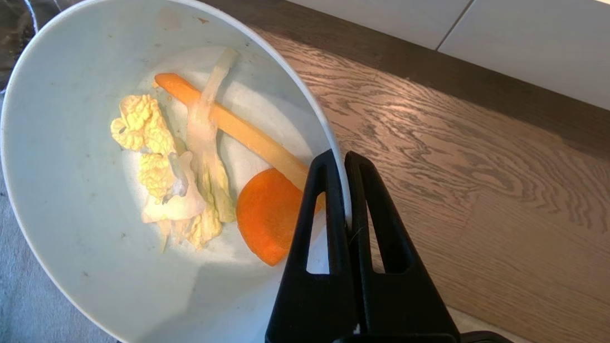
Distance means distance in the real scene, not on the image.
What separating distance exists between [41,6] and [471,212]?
87.7cm

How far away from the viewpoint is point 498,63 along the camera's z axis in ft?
1.961

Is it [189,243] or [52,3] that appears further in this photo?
[52,3]

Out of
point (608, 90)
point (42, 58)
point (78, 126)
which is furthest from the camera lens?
point (608, 90)

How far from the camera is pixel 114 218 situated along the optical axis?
0.531 feet

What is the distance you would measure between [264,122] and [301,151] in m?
0.020

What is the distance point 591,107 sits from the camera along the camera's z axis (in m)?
0.723

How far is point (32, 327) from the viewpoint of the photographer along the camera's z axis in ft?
3.131

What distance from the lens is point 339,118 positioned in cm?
80.4

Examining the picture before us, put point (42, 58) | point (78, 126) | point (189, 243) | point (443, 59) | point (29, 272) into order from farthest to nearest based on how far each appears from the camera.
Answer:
point (29, 272)
point (443, 59)
point (189, 243)
point (78, 126)
point (42, 58)

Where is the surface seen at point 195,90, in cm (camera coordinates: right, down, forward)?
(-4.6, -3.4, 15.1)

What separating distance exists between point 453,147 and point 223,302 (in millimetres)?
716

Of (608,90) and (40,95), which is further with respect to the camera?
(608,90)

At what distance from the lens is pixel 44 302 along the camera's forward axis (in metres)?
0.945

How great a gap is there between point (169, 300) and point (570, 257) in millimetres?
871

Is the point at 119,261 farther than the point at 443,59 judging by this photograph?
No

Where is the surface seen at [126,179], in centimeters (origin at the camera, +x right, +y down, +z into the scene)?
(-8.2, 0.4, 16.5)

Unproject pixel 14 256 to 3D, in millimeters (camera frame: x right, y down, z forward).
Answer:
(-768, 226, 953)

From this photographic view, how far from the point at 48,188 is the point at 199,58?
78mm

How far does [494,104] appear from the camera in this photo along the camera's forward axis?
29.63 inches

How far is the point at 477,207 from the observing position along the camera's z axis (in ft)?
2.529

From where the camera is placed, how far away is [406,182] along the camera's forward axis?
791mm

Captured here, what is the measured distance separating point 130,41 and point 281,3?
0.760 m
